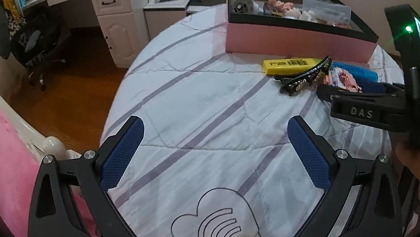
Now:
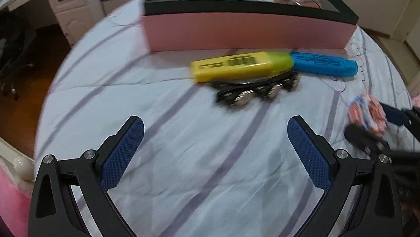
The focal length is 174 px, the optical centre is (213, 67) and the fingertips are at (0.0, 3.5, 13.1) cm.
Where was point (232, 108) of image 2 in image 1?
[292, 94]
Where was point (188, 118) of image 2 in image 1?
[264, 98]
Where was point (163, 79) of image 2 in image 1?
[242, 70]
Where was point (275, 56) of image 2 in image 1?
[319, 62]
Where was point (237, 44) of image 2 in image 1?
[291, 52]
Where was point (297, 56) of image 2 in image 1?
[333, 63]
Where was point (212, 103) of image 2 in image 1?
[279, 89]
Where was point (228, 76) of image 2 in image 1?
[289, 72]
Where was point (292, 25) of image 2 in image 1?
[330, 41]
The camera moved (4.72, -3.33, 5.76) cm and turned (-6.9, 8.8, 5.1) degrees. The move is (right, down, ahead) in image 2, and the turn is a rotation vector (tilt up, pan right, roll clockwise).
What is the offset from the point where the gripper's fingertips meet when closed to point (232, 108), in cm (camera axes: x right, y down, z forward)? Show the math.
Same point in image 1: (292, 94)
Lens distortion: small
Without the rotation = (292, 94) rotated by (6.9, -8.8, -5.1) degrees = (262, 66)
Disparity in y = 66 - 108 = -42 px
Pixels from centre = 66 - 67 = -1 px
Depth = (focal length * move down - pixels from centre * move ahead) / disparity = (174 * (-3.33) - (-1) * 5.76) / (-42) = (-579.42 - (-5.76)) / (-42) = -573.66 / (-42) = 13.7 cm
Right of the camera = (x - centre x) * depth / focal length = (232 - 213) * 13.7 / 174 = 1.5 cm
Down from the camera = (y - centre y) * depth / focal length = (108 - 67) * 13.7 / 174 = 3.2 cm
From the fingertips = (right, down, depth) - fingertips = (1.5, 3.2, 13.7) - (0.0, 3.5, 13.1) = (1.5, -0.3, 0.6) cm
Is that point where the fingertips would close? maybe
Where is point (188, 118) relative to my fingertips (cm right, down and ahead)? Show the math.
Same point in image 1: (264, 98)
Lens distortion: small
Without the rotation = (264, 98) rotated by (6.9, -8.8, -5.1) degrees = (237, 73)
Disparity in x = 237 - 188 = 49 px
Pixels from centre = 237 - 213 = 24 px
Depth = (focal length * move right - pixels from centre * move ahead) / disparity = (174 * 4.72 - 24 * 5.76) / 49 = (821.28 - 138.24) / 49 = 683.04 / 49 = 13.9 cm
Right of the camera ~ -2.1 cm
Down from the camera ~ 4.3 cm
From the fingertips = (right, down, depth) - fingertips = (-2.1, 4.3, 13.9) - (0.0, 3.5, 13.1) = (-2.1, 0.8, 0.8) cm
Is that point where the fingertips would close? maybe
